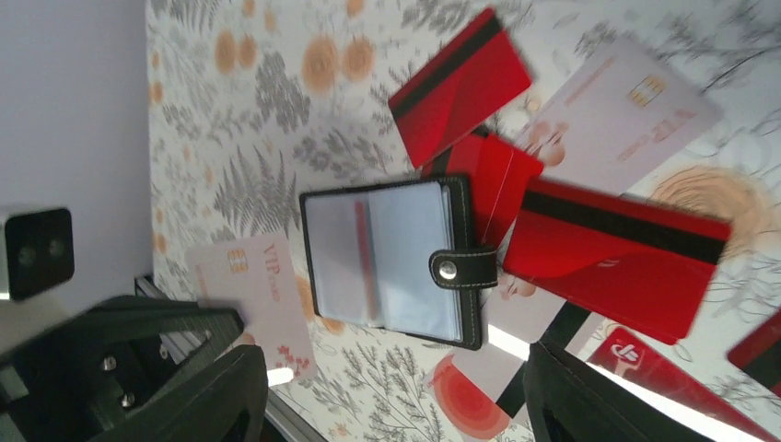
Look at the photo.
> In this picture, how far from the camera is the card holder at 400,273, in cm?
26.1
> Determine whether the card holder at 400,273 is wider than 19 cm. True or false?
False
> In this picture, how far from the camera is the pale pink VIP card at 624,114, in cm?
17.5
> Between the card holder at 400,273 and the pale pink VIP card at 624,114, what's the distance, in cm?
15.4
